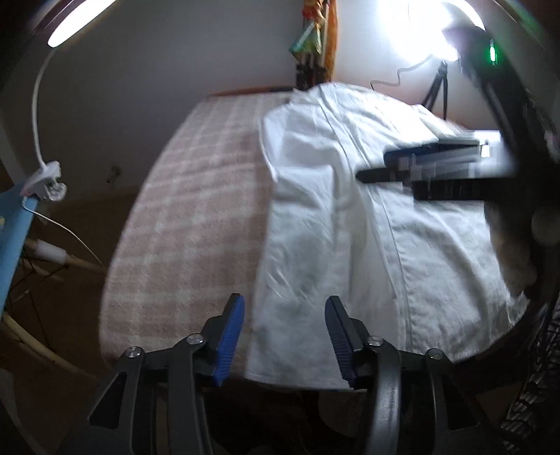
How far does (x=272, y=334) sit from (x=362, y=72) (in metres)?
0.682

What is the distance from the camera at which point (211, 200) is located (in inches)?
8.88

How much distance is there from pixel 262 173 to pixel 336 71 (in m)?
0.490

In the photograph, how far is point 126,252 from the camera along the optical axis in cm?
19.1

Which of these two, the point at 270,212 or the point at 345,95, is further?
the point at 345,95

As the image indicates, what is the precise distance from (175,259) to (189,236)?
28mm

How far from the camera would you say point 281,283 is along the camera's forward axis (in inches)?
6.33

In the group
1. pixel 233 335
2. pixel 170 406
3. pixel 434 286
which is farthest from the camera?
pixel 434 286

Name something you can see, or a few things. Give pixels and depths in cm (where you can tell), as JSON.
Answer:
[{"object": "tripod", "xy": [443, 78]}, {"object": "white garment", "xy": [349, 224], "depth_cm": 19.2}, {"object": "pink plaid-covered table", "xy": [196, 196], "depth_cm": 23.1}]

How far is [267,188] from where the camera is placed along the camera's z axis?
232 mm

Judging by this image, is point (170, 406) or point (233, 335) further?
point (233, 335)

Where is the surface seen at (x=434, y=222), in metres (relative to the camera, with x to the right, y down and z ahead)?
(0.170, -0.019, 0.192)

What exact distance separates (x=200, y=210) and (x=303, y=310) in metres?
0.148

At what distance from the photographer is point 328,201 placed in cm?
20.4

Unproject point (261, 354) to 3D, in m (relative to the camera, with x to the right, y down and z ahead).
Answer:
(-0.014, 0.078, 0.130)

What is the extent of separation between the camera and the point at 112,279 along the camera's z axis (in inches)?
6.78

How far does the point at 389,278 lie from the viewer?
163 millimetres

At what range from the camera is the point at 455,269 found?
161 mm
